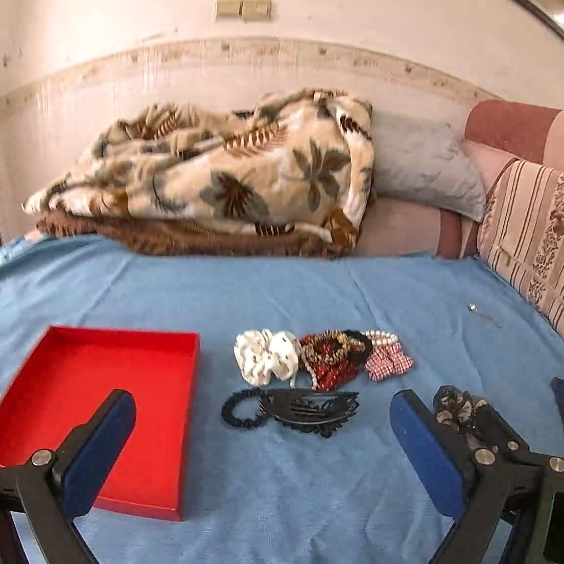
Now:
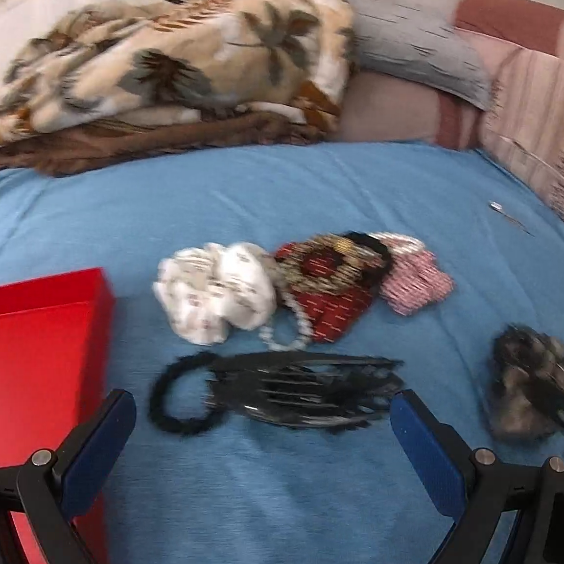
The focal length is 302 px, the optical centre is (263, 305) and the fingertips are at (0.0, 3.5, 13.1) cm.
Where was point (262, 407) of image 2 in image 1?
[287, 415]
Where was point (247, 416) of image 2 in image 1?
[278, 420]
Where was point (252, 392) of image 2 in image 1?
[282, 407]
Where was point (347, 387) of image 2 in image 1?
[333, 409]
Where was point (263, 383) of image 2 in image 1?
[288, 402]
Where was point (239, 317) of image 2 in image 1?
[279, 372]
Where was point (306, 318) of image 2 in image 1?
[315, 377]
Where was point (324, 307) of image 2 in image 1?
[326, 371]
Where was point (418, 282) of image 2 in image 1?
[388, 362]
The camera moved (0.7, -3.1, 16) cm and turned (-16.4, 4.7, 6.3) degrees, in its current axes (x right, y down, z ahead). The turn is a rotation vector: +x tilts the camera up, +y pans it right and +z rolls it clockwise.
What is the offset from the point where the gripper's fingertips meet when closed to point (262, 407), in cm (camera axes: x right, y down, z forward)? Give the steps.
In image 1: (287, 415)
Lens distortion: too large to triangulate
Depth by eye ≈ 15.2 cm
Right of the camera ≈ -0.1 cm
Down from the camera ≈ 5.4 cm
Offset = (right, down, depth) − fingertips = (-0.1, 5.4, 15.2) − (0.0, 3.5, 13.1) = (-0.1, 1.9, 2.1) cm
Between the fingers? no
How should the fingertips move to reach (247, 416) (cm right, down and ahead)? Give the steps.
In image 1: (278, 420)
Lens distortion: small
With the camera's turn undone = (278, 420) rotated by (16.4, -4.7, -6.3) degrees = (260, 328)
Parallax in y = 328 − 416 = -88 px
Pixels from centre = 328 − 305 = 23 px
Depth = (focal length × move down − pixels from centre × move ahead) / parallax = (302 × (-3.1) − 23 × 16) / (-88) = (-936.2 − 368) / (-88) = -1304.2 / (-88) = 14.8 cm
Right of the camera ≈ -0.8 cm
Down from the camera ≈ 5.7 cm
Offset = (right, down, depth) − fingertips = (-0.8, 5.7, 14.8) − (0.0, 3.5, 13.1) = (-0.8, 2.2, 1.7) cm
Between the fingers? no
